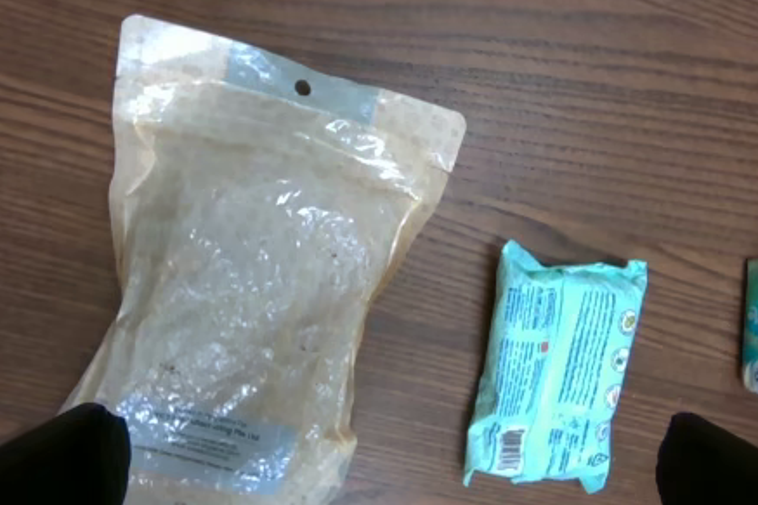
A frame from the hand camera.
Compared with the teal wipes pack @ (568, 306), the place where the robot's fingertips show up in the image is lower.
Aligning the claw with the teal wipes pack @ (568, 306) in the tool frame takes 0.089 m right and 0.078 m down.
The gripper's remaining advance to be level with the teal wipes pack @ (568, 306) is 0.162 m.
